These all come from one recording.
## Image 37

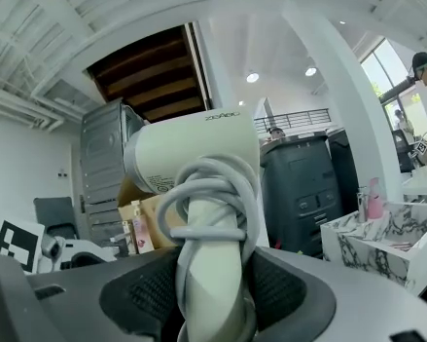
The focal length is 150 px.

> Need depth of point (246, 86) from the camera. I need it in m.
about 4.71 meters
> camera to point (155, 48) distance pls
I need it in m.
about 1.29 meters
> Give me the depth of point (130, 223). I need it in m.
about 0.64 meters
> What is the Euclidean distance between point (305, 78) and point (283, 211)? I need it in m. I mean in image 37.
about 5.76 meters
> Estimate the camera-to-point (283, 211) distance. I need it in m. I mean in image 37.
about 0.92 meters
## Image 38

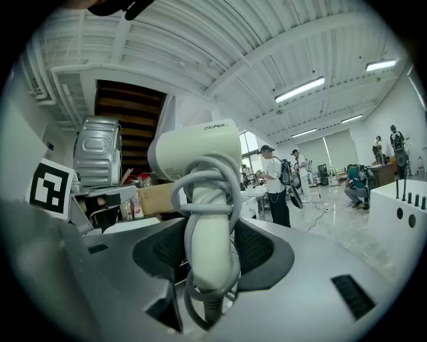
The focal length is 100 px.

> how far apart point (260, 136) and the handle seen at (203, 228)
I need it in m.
about 4.18 meters
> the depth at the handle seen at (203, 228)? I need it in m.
about 0.07 meters
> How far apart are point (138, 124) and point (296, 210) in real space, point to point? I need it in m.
about 4.16 meters
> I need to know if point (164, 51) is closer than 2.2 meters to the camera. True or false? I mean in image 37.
true
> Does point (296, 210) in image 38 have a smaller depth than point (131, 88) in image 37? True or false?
false
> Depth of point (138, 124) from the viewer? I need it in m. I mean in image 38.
about 1.67 meters
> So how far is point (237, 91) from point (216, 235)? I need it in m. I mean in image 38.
about 2.52 meters
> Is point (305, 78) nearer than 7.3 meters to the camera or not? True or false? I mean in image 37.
true
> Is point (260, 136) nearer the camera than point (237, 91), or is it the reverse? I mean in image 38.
point (237, 91)
